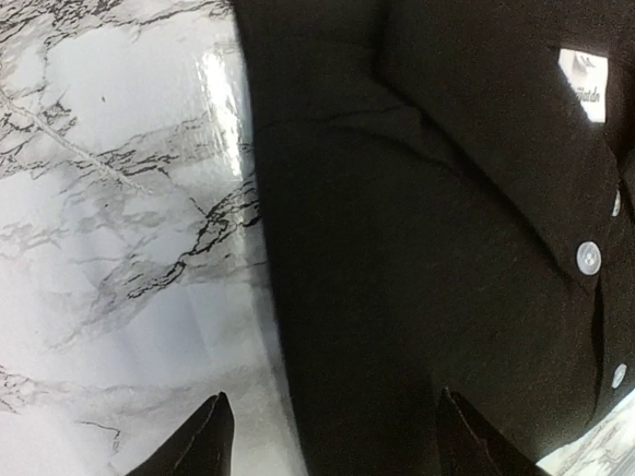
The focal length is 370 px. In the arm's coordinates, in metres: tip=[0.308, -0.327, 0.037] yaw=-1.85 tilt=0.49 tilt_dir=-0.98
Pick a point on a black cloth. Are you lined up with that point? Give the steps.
Black cloth: at (437, 175)
Where the gripper would land: (312, 380)
Gap right in the picture ≈ 0.043 m
Gap up in the picture ≈ 0.067 m
Picture right, in the arm's axes = (cos(yaw), sin(yaw)) = (cos(-1.85), sin(-1.85)) = (-0.276, -0.961)
Picture up, in the arm's axes = (-sin(yaw), cos(yaw)) = (0.961, -0.276)
Move = gap right × picture right + gap up × picture up = 0.043 × (-0.276, -0.961) + 0.067 × (0.961, -0.276) = (0.053, -0.060) m
New position = tip + move = (0.308, -0.327) + (0.053, -0.060) = (0.361, -0.387) m
Length of the move = √(0.053² + (-0.060)²) = 0.080 m
Lined up (within 0.02 m)? 0.080 ≥ 0.02, so no
